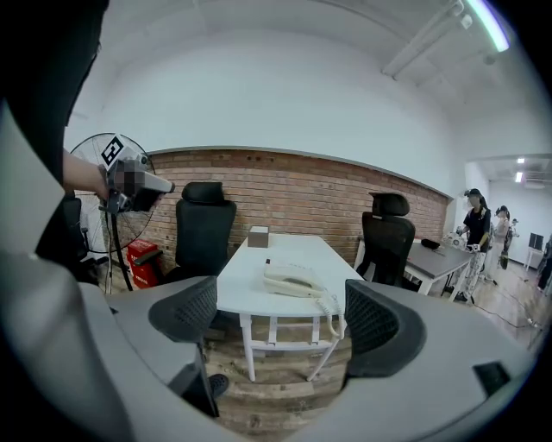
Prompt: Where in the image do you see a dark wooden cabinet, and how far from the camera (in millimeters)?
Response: dark wooden cabinet not visible

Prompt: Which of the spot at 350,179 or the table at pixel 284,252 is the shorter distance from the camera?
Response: the table at pixel 284,252

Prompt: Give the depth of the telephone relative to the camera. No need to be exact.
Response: 390 millimeters

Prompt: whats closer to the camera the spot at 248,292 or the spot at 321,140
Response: the spot at 248,292

